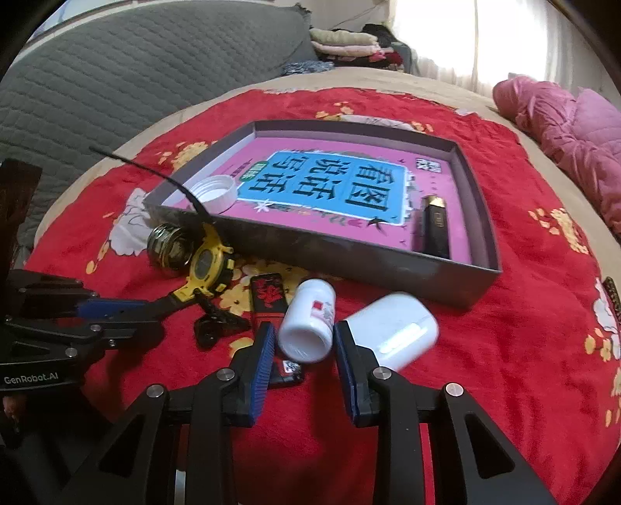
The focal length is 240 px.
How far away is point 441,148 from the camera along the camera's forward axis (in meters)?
0.248

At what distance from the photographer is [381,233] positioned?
17.5 cm

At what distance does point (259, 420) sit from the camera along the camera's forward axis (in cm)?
10.3

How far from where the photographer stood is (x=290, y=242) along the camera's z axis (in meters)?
0.152

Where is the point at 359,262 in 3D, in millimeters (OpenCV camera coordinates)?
(32, -2, 142)

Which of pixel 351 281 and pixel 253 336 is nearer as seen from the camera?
pixel 253 336

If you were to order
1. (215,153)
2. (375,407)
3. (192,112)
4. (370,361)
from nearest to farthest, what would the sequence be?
(375,407) < (370,361) < (215,153) < (192,112)

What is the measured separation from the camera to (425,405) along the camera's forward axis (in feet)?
0.211

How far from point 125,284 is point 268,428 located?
0.557 ft

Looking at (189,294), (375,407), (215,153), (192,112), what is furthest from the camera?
(192,112)

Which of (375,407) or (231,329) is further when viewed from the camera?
(231,329)

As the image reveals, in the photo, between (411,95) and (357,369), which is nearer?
(357,369)

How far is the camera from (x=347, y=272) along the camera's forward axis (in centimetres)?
15.4

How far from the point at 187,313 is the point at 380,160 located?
25.4 cm

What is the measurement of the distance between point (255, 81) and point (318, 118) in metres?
0.919

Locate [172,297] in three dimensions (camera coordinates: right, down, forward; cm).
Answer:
(-9.4, 2.2, 14.9)

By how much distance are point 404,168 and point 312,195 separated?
0.120 meters

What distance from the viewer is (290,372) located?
114 mm

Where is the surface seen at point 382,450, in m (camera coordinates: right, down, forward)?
(0.021, 0.050, 0.049)

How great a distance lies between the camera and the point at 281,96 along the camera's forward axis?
0.533 metres

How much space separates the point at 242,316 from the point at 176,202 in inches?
6.44

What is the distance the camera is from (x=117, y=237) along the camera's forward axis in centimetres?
18.6

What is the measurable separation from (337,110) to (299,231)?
0.375m
